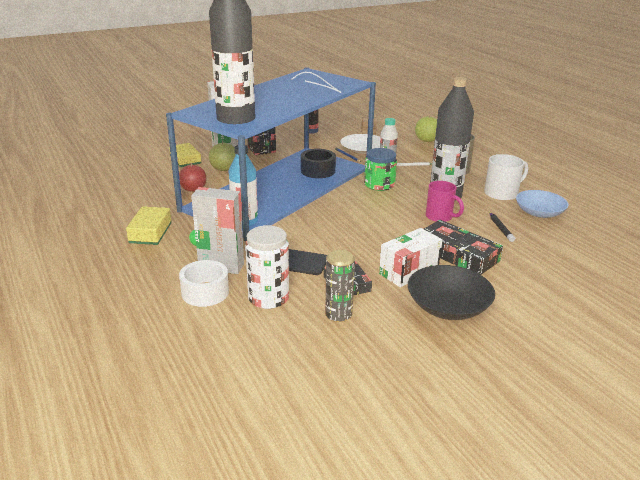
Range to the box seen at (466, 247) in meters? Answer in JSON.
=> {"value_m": 1.36}
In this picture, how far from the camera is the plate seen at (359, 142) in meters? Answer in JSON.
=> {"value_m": 1.99}
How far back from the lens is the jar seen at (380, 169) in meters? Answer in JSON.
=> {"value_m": 1.66}
